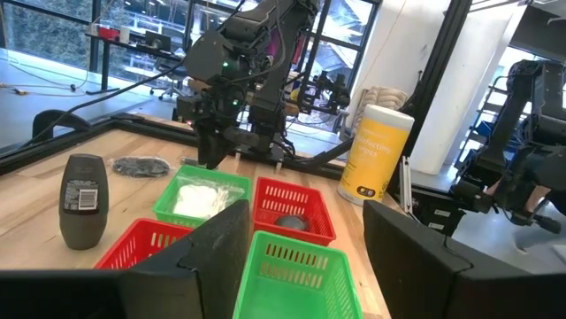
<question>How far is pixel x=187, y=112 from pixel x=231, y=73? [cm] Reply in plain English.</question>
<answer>Going straight from pixel x=187, y=112 to pixel x=231, y=73 covers 10 centimeters.</answer>
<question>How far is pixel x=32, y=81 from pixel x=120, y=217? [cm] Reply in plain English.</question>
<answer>Going straight from pixel x=32, y=81 to pixel x=120, y=217 covers 449 centimeters.</answer>
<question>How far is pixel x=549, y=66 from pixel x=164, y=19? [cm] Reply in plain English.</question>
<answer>Going straight from pixel x=549, y=66 to pixel x=164, y=19 covers 415 centimeters.</answer>
